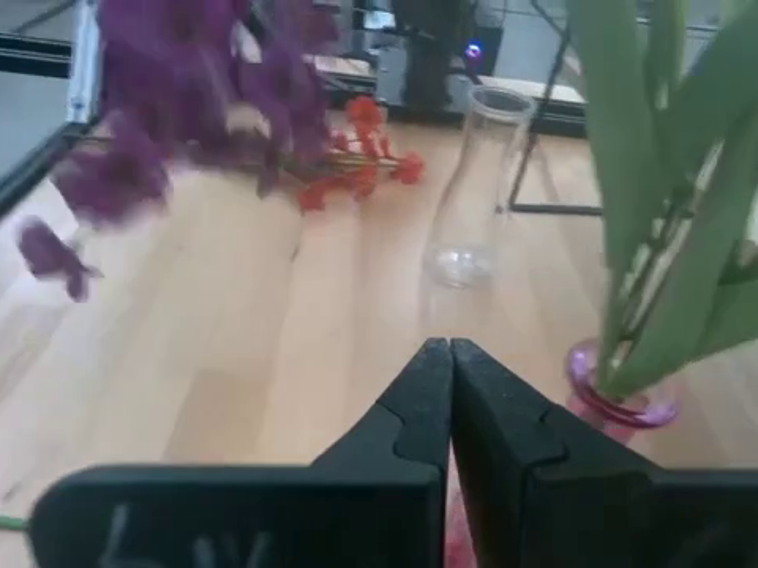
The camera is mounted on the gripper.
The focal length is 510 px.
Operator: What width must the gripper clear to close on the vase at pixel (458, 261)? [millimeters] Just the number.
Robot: 46
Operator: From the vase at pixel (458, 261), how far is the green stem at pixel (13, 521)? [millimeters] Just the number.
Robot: 328
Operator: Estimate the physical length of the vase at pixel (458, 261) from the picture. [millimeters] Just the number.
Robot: 152
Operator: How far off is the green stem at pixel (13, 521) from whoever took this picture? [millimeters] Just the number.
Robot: 234
